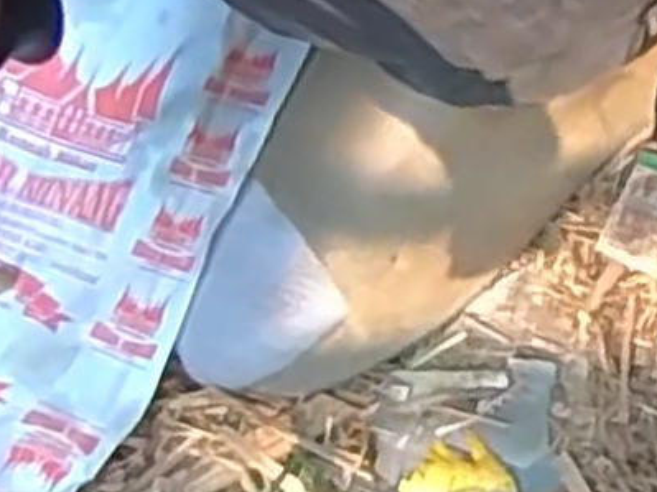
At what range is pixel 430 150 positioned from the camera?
43.0cm

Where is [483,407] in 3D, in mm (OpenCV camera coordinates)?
(54, 56, 435)

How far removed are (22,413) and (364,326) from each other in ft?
0.394

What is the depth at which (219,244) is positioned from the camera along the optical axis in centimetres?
45.3

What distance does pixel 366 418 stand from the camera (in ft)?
1.455

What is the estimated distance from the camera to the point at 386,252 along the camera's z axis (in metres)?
0.436

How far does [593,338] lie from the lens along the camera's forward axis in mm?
443

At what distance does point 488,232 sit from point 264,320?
8.5cm

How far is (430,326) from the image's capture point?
1.502ft

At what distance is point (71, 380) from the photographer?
1.507ft

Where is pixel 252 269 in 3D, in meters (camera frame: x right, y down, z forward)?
(-0.025, 0.008, 0.448)

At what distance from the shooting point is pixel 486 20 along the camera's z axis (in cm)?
35.6

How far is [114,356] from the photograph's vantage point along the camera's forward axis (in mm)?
461

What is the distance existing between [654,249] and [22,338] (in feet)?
0.760

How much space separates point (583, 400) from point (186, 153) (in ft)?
0.558

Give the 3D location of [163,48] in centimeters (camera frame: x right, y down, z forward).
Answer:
(-6.3, -7.8, 51.4)

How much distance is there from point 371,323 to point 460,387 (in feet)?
0.127
